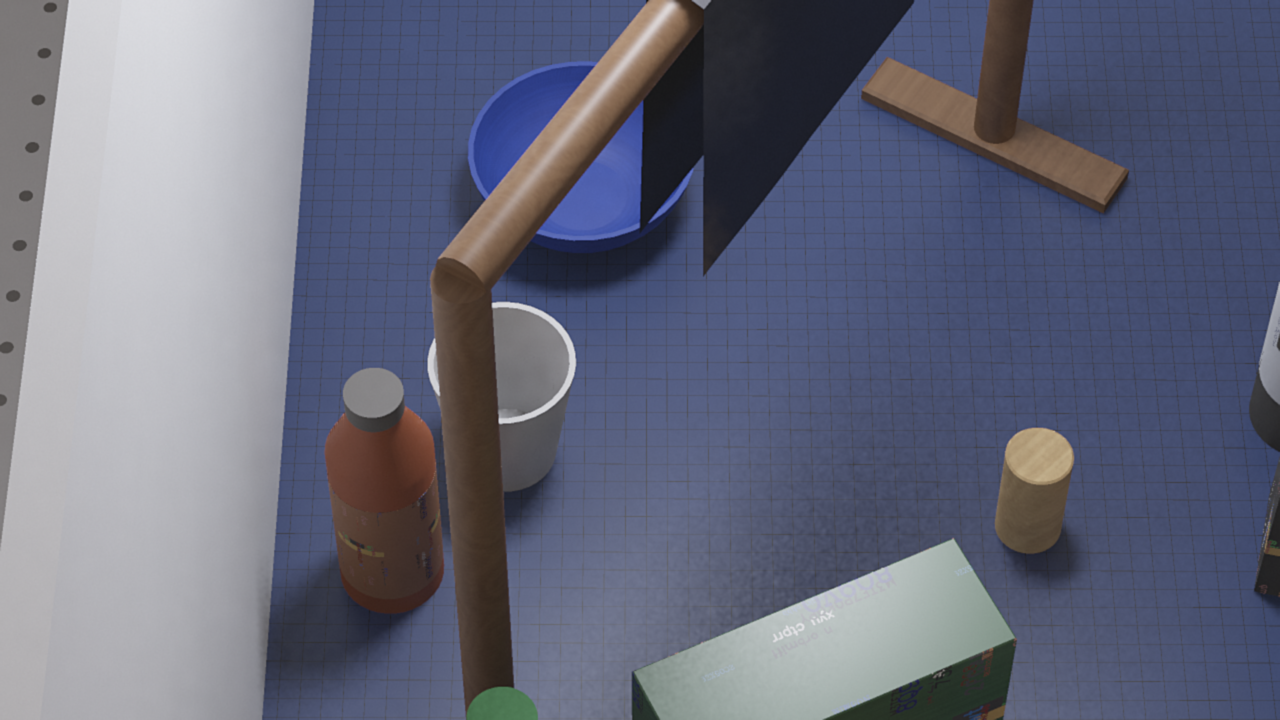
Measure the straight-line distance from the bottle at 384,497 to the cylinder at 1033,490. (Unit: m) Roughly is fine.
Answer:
0.3
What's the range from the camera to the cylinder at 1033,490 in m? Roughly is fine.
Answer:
1.8
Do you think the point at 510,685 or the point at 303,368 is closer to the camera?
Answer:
point at 510,685
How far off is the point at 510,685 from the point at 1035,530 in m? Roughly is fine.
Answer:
0.3
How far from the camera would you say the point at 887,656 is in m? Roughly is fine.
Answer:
1.6
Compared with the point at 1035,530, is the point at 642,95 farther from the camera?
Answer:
No.
